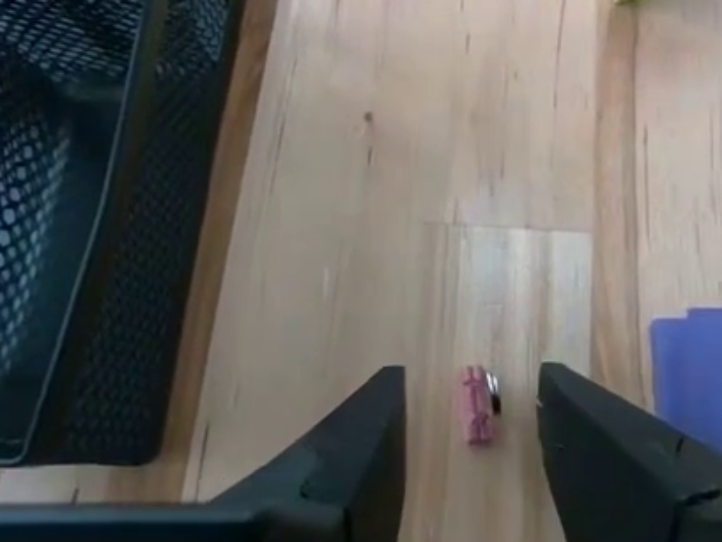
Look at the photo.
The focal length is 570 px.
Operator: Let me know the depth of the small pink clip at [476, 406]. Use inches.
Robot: 4.8 inches
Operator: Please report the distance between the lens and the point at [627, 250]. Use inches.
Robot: 5.0 inches
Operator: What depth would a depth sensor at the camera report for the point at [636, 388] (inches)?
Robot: 4.6 inches
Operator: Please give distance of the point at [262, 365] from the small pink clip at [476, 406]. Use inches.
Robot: 2.0 inches
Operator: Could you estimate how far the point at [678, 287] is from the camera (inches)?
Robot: 4.8 inches
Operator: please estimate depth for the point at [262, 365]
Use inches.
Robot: 5.3 inches
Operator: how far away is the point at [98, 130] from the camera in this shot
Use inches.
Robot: 6.3 inches
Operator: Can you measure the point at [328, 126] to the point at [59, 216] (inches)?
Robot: 2.8 inches
